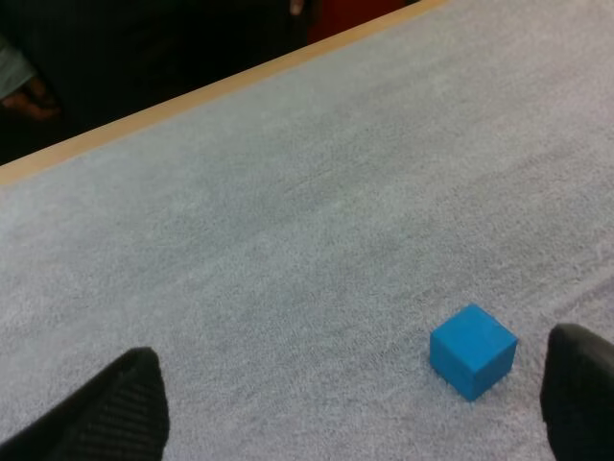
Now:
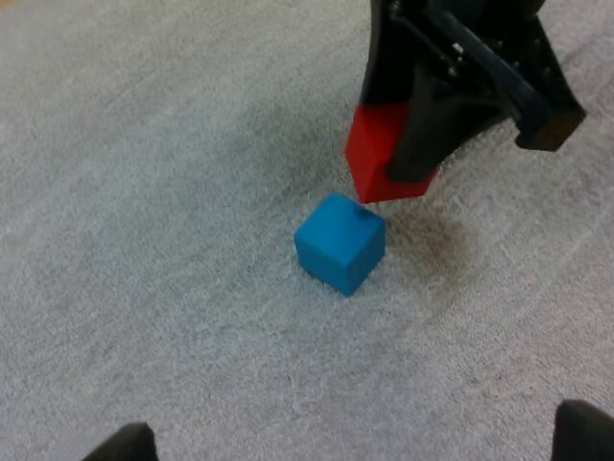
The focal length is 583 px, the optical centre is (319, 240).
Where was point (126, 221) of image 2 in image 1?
[284, 289]
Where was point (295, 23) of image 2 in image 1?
[460, 151]
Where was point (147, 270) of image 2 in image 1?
[294, 334]
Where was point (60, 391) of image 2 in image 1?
[205, 420]
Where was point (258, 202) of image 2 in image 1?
[399, 297]
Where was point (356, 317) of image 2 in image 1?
[474, 421]
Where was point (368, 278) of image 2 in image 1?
[491, 389]
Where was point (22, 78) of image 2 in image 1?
[223, 156]
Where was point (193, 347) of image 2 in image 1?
[321, 410]
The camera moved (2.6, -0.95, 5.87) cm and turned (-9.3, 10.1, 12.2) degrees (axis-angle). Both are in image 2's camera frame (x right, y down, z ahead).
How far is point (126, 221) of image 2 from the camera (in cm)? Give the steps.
In image 1: (284, 289)
Lens distortion: small
Corrected for the turn = (284, 289) rotated by (9.3, -10.1, -12.2) degrees = (181, 212)
Shift in x = 181 - 126 = 55 px
Pixels from centre = 181 - 319 = -138 px
Depth = (focal length * move right - pixels from centre * move ahead) / shift = (583 * 2.6 - (-138) * 5.87) / 55 = (1515.8 - (-810.06)) / 55 = 2325.86 / 55 = 42.3 cm
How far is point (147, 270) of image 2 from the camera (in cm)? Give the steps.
In image 1: (294, 334)
Lens distortion: small
Corrected for the turn = (294, 334) rotated by (9.3, -10.1, -12.2) degrees = (202, 254)
Shift in x = 202 - 147 = 55 px
Pixels from centre = 202 - 319 = -117 px
Depth = (focal length * move right - pixels from centre * move ahead) / shift = (583 * 2.6 - (-117) * 5.87) / 55 = (1515.8 - (-686.79)) / 55 = 2202.59 / 55 = 40.0 cm
